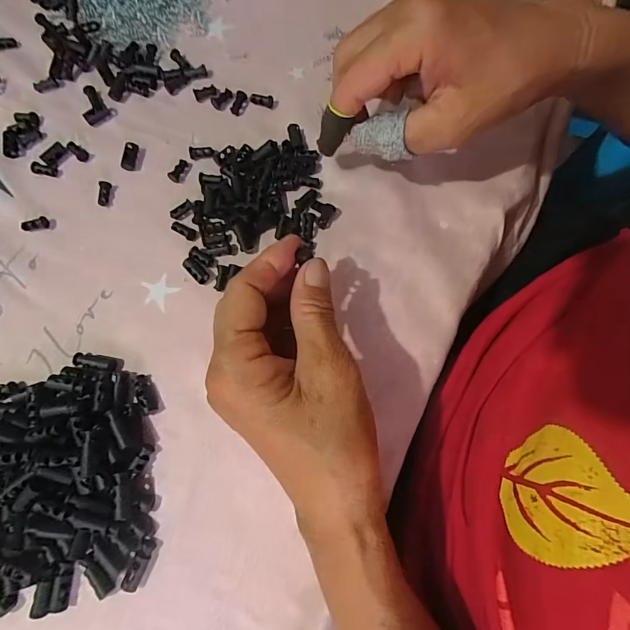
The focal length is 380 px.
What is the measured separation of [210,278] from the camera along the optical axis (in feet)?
0.838

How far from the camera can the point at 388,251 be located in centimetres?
25.4

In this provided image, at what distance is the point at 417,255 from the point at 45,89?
30.6cm

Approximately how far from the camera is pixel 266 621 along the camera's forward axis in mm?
207

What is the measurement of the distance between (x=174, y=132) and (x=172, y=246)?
92mm

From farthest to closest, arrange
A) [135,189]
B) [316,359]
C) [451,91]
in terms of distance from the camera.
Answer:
1. [135,189]
2. [451,91]
3. [316,359]

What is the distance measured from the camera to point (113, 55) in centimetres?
29.3

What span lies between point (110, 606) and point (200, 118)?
0.315 metres

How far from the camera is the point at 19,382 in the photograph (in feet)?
0.801

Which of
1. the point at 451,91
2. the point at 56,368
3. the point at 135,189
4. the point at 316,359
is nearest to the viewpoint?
the point at 316,359

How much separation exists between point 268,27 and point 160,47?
0.086 metres

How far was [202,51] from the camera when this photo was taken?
0.300 metres

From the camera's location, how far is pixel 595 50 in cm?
19.7

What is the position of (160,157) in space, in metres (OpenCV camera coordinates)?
(-0.112, -0.115, 0.280)

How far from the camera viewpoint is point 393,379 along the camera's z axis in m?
0.235

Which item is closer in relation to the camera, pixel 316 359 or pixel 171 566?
pixel 316 359

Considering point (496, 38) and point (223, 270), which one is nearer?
point (496, 38)

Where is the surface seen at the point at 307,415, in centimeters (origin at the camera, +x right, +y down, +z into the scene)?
(-0.3, 4.2, 16.3)

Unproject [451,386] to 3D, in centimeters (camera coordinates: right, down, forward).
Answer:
(8.9, 4.6, 24.9)

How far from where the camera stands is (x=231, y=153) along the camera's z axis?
10.79 inches

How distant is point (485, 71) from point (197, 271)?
19.5cm

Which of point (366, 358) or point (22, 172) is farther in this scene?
point (22, 172)

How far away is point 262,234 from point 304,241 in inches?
1.22
